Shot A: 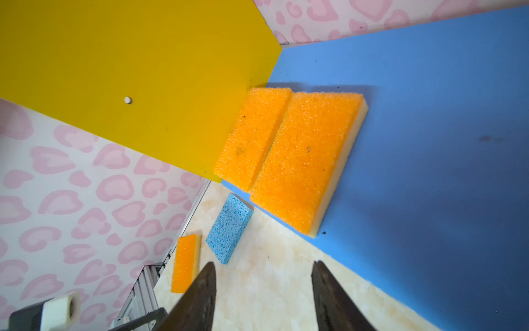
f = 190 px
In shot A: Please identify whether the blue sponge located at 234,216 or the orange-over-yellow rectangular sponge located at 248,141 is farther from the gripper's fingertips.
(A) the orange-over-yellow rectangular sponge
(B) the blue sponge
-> (B)
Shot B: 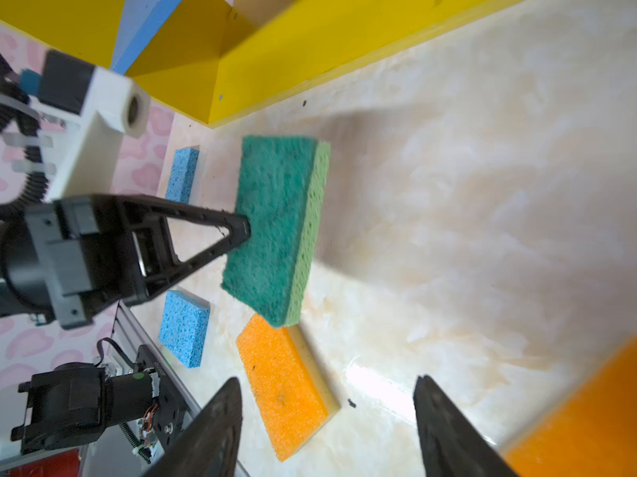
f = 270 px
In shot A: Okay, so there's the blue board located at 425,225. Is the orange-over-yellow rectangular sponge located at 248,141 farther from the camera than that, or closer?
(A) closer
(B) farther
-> (B)
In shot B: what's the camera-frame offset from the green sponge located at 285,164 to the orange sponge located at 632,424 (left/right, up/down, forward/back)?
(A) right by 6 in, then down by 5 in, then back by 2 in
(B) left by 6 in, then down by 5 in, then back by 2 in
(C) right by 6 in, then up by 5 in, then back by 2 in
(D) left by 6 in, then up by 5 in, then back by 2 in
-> (A)
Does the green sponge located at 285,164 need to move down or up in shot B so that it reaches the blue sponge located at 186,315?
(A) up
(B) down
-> (B)
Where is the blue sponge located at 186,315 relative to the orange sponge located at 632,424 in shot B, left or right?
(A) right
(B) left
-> (B)
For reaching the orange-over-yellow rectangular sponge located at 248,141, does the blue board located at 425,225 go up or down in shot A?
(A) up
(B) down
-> (A)
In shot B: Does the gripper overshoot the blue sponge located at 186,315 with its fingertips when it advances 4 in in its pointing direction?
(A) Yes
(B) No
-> (B)
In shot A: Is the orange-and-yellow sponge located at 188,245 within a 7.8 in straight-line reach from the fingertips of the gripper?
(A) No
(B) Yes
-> (A)
